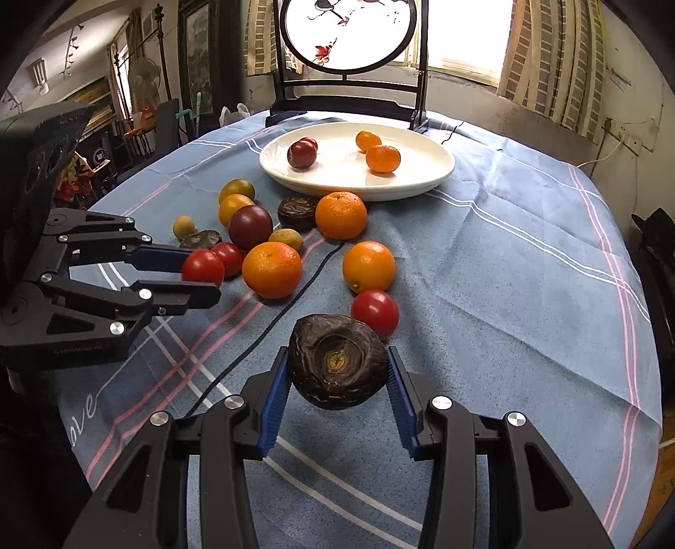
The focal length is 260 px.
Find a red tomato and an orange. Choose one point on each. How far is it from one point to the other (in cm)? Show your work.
Red tomato: pixel (373, 307), depth ≈ 15.1 cm
Orange: pixel (273, 267), depth ≈ 16.8 cm
Difference across the image ≈ 6.9 cm
Depth difference = 16.8 − 15.1 = 1.7 cm
Distance = √(difference across the image² + depth difference²) = √(6.9² + 1.7²) = 7.1 cm
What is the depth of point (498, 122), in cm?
78.4
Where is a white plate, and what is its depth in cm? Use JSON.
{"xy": [341, 168], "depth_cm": 31.7}
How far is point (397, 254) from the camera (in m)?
0.197
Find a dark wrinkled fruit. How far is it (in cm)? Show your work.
Pixel: (338, 366)
Edge pixels: (289, 362), (387, 362)
Size in the image = 387 − 289 = 98 px
Physical size ≈ 4.3 cm
Distance from the camera = focal length × physical size / size in the image = 260 × 4.3 / 98 = 11.4 cm
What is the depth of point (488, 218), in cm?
25.8
